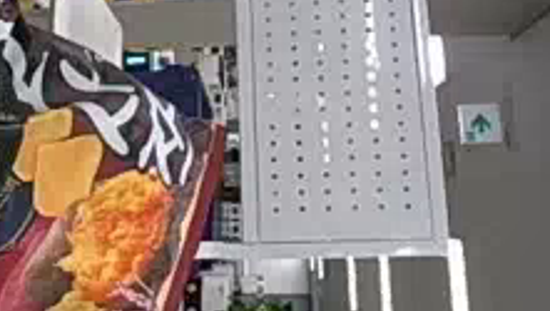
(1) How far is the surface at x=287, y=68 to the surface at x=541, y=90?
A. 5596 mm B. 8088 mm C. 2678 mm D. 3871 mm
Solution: C. 2678 mm
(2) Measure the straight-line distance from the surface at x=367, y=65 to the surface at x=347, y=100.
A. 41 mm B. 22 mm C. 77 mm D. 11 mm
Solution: A. 41 mm
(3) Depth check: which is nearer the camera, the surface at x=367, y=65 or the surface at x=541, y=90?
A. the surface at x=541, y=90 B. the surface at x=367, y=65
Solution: B. the surface at x=367, y=65
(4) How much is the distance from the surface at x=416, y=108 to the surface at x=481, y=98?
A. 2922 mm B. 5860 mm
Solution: A. 2922 mm
